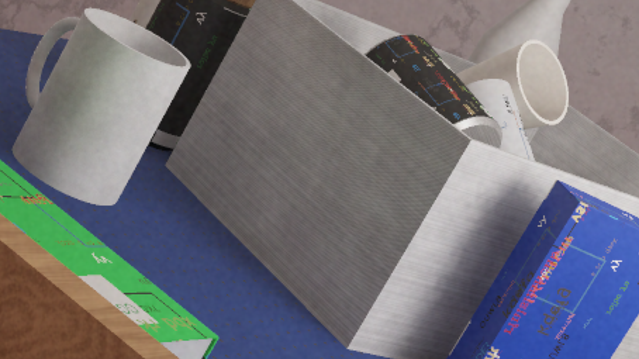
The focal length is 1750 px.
Operator: I'd like to know how much farther the spot at pixel [574, 144] is than the mug at [96, 104] from where the camera is.
Robot: Close to 0.41 metres.
Operator: depth check: the box at [553, 316] vs the spot at pixel [26, 294], which is farther
Robot: The box at [553, 316], it's more distant.
Operator: Estimate the distance from the camera to the spot at pixel [455, 62].
Robot: It's 1.52 metres away.
Operator: camera to the spot at pixel [583, 185] distance pls
Robot: About 1.27 metres from the camera.
